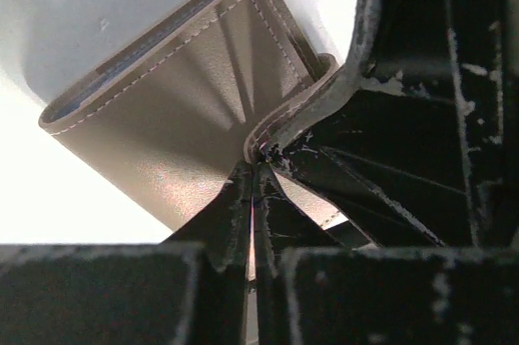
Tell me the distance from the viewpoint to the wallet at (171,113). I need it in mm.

About 131 mm.

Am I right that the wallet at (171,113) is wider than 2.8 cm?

Yes.

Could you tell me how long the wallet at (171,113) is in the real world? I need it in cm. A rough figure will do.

About 8 cm.

